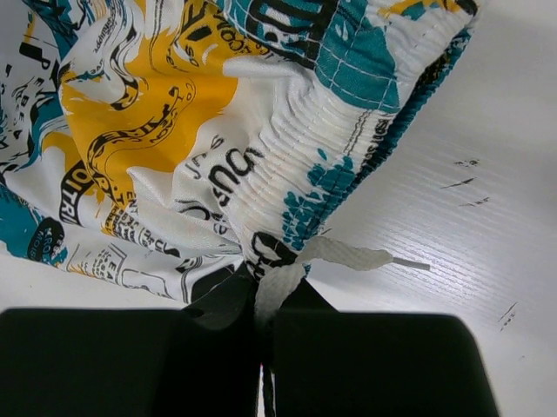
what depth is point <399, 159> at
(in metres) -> 0.182 m
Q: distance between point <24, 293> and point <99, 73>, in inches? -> 10.9 in
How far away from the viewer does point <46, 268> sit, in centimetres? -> 30.6 cm
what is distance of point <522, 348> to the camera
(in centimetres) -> 20.5 cm
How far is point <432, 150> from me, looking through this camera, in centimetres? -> 17.6 cm
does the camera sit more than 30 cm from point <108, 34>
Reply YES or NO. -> NO
